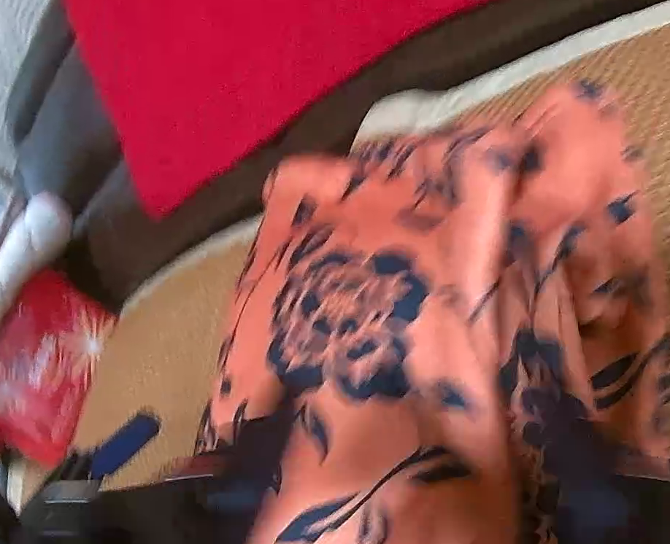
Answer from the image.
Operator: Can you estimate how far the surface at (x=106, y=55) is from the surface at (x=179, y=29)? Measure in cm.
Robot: About 15.7cm
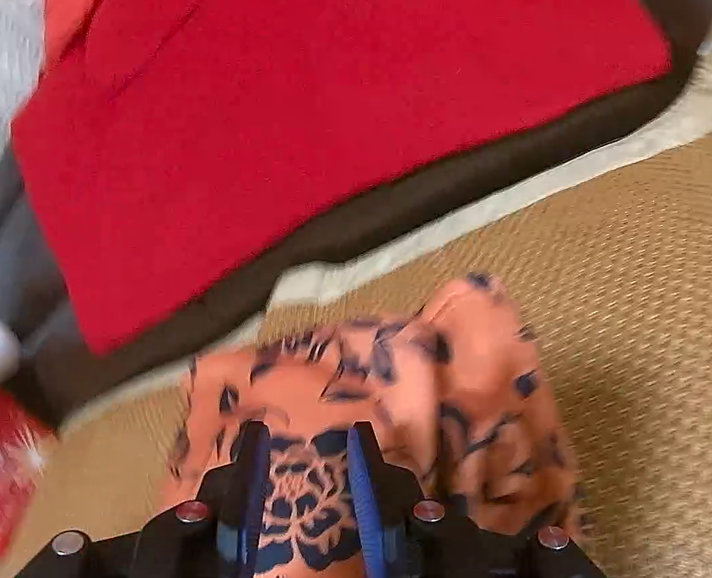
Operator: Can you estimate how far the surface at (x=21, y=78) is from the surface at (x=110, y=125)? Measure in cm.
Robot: About 46.6cm
